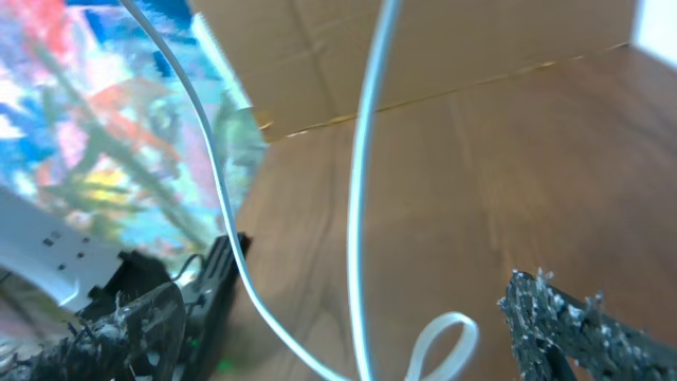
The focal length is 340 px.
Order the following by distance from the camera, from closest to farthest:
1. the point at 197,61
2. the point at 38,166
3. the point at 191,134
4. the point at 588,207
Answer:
the point at 588,207
the point at 197,61
the point at 191,134
the point at 38,166

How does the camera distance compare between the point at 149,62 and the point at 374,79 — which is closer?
the point at 374,79

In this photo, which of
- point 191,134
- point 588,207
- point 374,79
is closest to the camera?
point 588,207

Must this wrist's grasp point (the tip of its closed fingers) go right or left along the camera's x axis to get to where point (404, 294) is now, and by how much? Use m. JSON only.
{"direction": "right", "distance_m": 0.085}

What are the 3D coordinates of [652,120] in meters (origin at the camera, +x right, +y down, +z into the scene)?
(0.452, -0.098, 0.485)

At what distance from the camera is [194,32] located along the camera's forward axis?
2.509ft

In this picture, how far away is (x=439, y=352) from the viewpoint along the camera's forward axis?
1.154 feet

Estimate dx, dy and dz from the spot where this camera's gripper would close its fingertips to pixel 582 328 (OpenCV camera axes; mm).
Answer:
(50, -7, -26)

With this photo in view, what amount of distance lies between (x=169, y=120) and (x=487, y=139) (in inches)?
31.17

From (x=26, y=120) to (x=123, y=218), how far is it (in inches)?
15.71

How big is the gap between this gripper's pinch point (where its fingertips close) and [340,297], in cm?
37.1

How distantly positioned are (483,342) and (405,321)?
84mm

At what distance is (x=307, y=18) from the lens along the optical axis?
709 mm

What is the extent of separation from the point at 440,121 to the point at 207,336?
1.820ft

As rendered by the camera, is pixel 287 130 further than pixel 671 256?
Yes

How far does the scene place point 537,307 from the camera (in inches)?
3.10

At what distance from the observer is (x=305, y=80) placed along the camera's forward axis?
2.609 ft

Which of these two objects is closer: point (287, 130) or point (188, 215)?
point (287, 130)

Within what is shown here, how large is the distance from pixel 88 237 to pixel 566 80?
2.586 ft

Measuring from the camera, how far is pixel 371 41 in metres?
0.725

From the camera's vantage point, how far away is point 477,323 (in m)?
0.361

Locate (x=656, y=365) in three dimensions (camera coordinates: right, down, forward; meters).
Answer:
(0.053, 0.029, 0.057)

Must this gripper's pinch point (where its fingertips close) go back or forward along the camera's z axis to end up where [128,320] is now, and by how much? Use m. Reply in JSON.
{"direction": "back", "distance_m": 0.023}

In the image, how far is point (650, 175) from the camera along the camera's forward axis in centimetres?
42.0

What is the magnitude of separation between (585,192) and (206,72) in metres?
0.793

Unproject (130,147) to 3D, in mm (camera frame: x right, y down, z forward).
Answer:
(-599, -121, 998)

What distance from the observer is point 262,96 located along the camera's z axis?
2.739 ft
